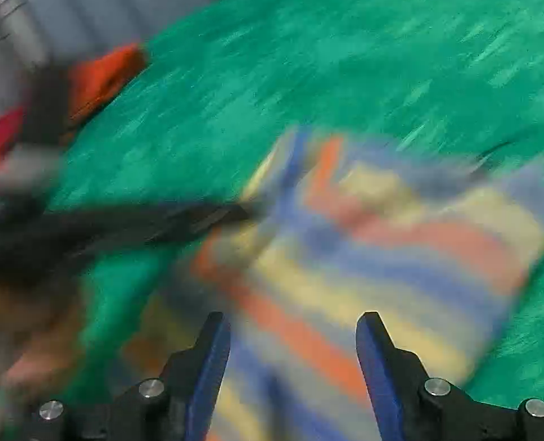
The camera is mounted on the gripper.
Q: Is point x=372, y=339 nearer to the point the photo was taken from than point x=336, y=25?
A: yes
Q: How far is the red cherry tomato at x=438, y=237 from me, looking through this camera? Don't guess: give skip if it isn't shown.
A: skip
Q: How much distance lies between the green blanket at x=454, y=69 and point x=527, y=351, point to point? Don't guess: give skip if it isn't shown.
A: 28.6 cm
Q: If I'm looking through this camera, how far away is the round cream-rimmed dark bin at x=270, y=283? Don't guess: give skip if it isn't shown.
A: skip
Q: Depth reading at point x=292, y=265?
A: 20.2 cm
